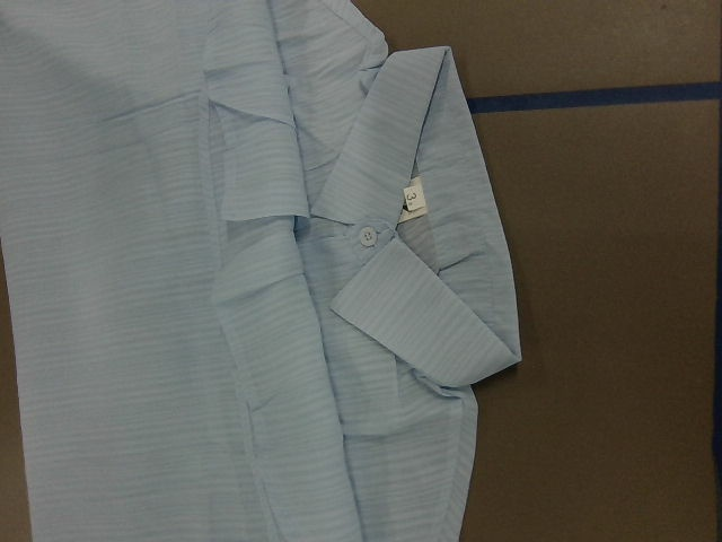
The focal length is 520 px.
the point at 417,328 distance from viewpoint (millimeters) ... 309
farthest of the point at 689,424 and the point at 111,221 ... point at 111,221
foreground pick, the point at 139,86 vs the point at 328,455 ... point at 328,455
the point at 590,405 z distance from camera (millimeters) ... 288
depth to the point at 669,79 (millimeters) ... 293
distance the point at 669,79 to the point at 417,328 (millimeters) ... 200
